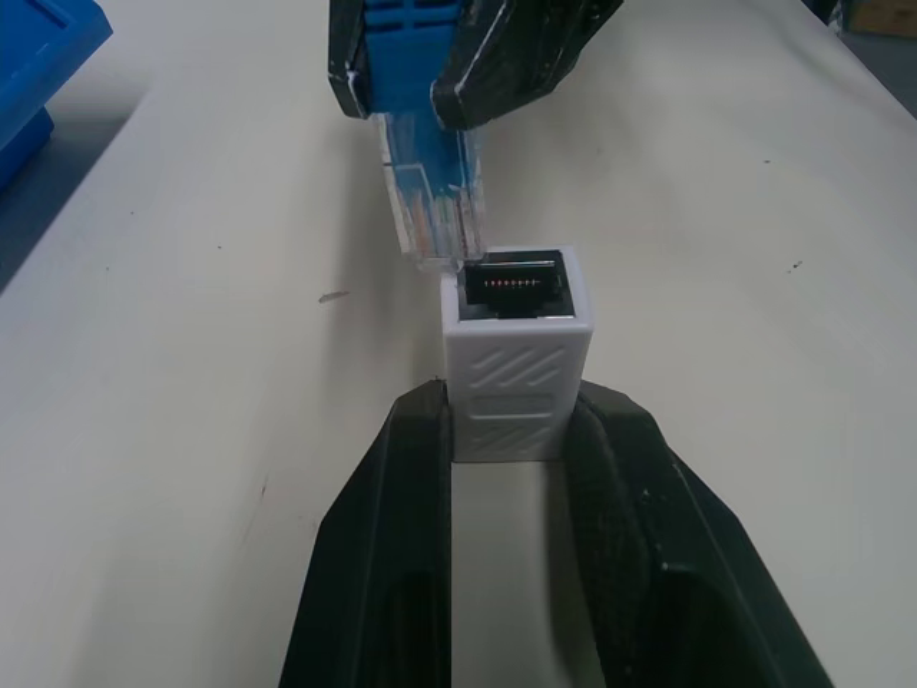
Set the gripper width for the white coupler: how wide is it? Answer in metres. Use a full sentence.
To grasp the white coupler, the gripper must open about 0.020 m.
